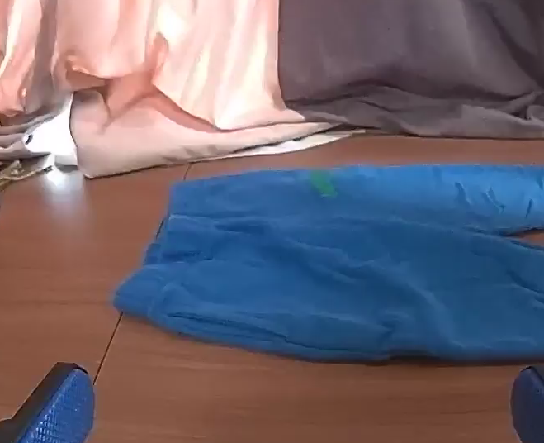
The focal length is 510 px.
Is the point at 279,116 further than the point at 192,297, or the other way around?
the point at 279,116

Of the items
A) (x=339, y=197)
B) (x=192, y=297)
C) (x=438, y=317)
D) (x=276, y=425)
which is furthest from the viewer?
(x=339, y=197)

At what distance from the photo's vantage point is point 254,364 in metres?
0.369

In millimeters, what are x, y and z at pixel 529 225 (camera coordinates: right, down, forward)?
(266, 4, 479)

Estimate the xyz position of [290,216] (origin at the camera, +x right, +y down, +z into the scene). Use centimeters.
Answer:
(1.9, -0.5, 52.4)

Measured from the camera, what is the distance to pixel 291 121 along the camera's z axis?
71.5 cm

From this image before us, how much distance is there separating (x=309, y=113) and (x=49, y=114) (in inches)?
15.83

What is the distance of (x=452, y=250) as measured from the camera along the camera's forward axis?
43.2cm

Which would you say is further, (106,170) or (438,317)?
(106,170)

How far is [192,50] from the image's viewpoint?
62.1cm

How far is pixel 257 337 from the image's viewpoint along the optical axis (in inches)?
15.02

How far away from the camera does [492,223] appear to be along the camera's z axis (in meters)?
0.489

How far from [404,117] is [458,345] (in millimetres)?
443

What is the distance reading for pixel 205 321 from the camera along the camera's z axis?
0.394 m

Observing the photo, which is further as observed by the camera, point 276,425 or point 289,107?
point 289,107

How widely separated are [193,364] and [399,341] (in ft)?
0.507

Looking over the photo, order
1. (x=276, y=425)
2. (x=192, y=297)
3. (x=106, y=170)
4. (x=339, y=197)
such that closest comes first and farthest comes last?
(x=276, y=425) < (x=192, y=297) < (x=339, y=197) < (x=106, y=170)

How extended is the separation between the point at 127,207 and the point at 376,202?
11.59 inches

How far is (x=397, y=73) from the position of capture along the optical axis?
659 mm

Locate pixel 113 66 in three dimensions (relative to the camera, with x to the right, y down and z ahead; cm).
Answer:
(-21.5, -20.7, 64.0)

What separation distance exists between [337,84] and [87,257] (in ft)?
1.308

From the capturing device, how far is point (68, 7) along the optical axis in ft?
1.777

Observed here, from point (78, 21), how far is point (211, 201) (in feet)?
0.931
